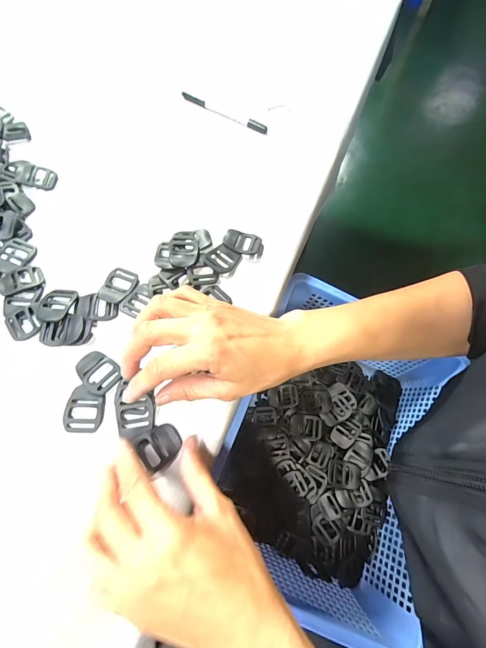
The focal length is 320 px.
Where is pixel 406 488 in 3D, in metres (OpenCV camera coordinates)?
(0.135, 0.136, 0.266)

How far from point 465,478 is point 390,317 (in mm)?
119

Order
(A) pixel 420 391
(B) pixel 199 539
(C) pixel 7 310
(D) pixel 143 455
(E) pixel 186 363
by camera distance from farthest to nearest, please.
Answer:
(A) pixel 420 391 > (C) pixel 7 310 > (D) pixel 143 455 > (E) pixel 186 363 > (B) pixel 199 539

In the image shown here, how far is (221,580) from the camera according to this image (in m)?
0.171

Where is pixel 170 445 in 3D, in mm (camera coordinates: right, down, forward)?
(-56, 94, 248)

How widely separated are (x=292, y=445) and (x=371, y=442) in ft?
0.314

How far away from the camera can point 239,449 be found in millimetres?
374

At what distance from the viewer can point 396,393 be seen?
42.7 cm

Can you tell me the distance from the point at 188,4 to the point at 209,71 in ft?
0.748

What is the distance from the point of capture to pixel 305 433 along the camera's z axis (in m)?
0.390

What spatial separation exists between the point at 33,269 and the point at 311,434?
1.150 ft

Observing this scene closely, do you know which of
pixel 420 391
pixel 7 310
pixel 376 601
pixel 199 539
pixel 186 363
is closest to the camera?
pixel 199 539

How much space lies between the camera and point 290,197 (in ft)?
5.382

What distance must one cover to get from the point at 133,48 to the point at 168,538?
1.087 meters

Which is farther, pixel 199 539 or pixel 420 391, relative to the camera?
pixel 420 391

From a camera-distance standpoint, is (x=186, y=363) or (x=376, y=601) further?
(x=376, y=601)

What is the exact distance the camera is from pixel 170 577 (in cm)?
16.8

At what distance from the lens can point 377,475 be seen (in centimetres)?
37.2

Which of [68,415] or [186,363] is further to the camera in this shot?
[68,415]

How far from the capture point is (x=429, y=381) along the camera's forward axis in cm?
40.4

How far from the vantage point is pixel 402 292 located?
28.4cm

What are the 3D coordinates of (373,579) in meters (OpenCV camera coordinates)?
(0.138, 0.270, 0.339)

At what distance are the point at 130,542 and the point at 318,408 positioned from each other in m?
0.272
